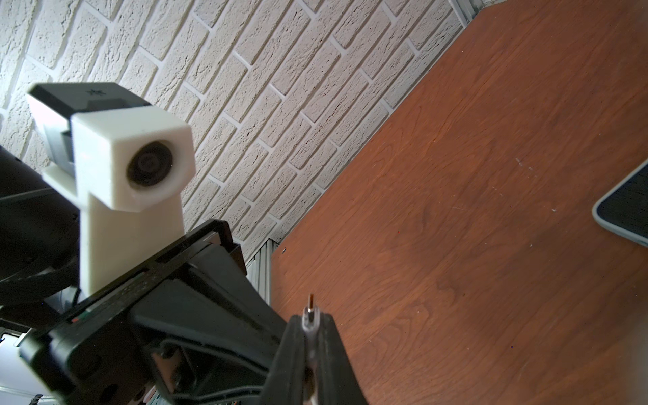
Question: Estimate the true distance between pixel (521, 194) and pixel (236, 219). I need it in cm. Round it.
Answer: 59 cm

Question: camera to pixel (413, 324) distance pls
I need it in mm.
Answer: 242 mm

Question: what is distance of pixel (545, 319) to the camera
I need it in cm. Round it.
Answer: 17 cm

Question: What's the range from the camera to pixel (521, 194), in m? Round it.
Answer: 0.23 m

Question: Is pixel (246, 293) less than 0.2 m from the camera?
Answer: Yes

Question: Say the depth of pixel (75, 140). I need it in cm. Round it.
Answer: 8 cm

